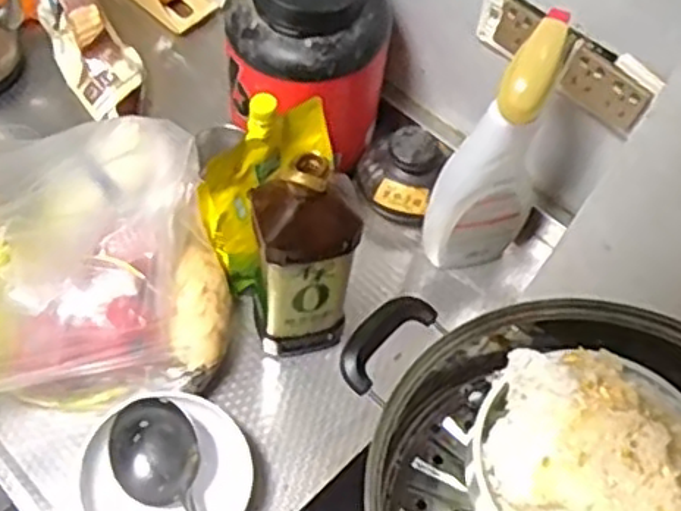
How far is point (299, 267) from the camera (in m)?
0.685
